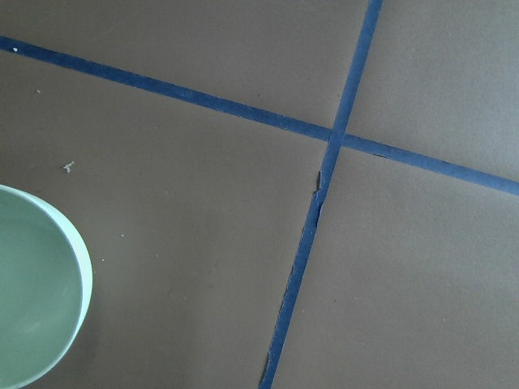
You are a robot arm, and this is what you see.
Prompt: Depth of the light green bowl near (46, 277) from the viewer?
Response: It's roughly 28.1 centimeters from the lens.

